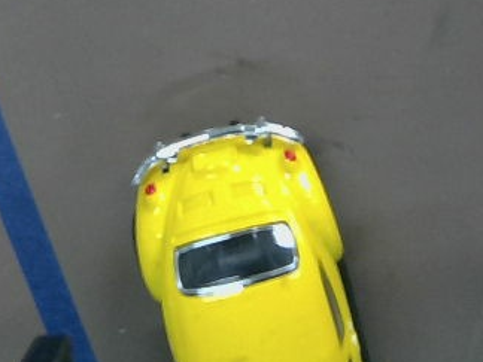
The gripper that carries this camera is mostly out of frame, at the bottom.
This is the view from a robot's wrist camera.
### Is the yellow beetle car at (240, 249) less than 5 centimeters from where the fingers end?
yes

